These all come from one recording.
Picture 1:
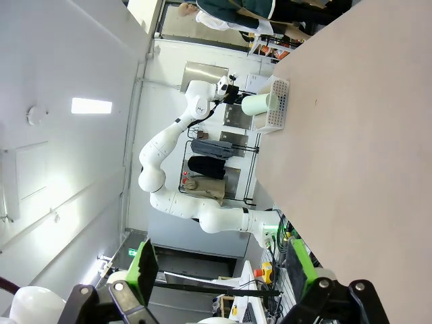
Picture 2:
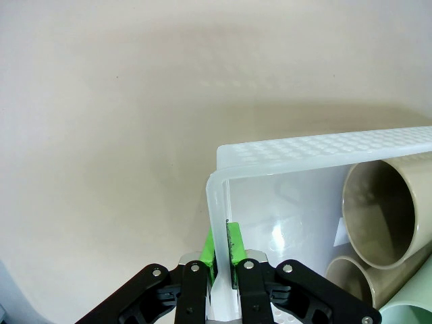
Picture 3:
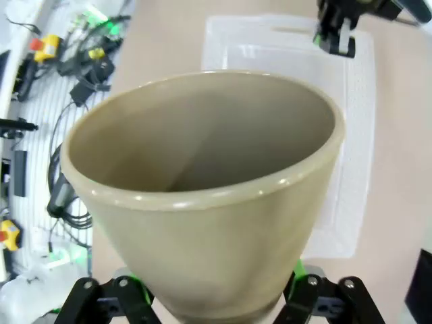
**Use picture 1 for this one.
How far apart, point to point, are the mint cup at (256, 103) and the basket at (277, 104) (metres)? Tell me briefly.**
Around 0.09 m.

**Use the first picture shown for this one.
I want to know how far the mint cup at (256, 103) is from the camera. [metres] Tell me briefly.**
Approximately 0.94 m.

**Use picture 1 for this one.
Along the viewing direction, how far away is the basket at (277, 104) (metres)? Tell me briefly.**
About 0.88 m.

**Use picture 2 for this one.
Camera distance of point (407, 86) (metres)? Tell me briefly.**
The depth is 0.17 m.

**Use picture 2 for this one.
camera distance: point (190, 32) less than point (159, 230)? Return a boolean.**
true

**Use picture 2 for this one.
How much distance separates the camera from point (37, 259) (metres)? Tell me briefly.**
The camera is 0.28 m from point (37, 259).

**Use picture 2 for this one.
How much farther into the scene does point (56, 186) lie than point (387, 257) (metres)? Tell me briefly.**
Around 0.09 m, I think.

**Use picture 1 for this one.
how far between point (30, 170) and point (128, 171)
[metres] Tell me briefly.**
approx 2.63 m

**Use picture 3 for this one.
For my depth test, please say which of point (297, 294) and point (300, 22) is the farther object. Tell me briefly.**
Farther: point (300, 22)

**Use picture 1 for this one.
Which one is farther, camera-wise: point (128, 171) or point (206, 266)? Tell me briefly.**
My answer is point (206, 266).

